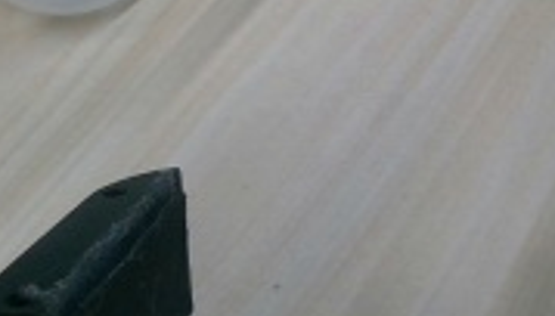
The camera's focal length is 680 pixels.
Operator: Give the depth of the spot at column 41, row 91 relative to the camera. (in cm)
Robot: 18 cm.
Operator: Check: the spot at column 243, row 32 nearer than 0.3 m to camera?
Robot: Yes.
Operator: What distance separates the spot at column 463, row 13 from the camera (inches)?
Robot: 7 in.
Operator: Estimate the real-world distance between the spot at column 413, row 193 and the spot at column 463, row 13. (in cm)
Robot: 6 cm.
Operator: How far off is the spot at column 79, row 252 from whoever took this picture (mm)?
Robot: 76 mm.
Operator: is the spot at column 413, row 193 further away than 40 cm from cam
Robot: No.
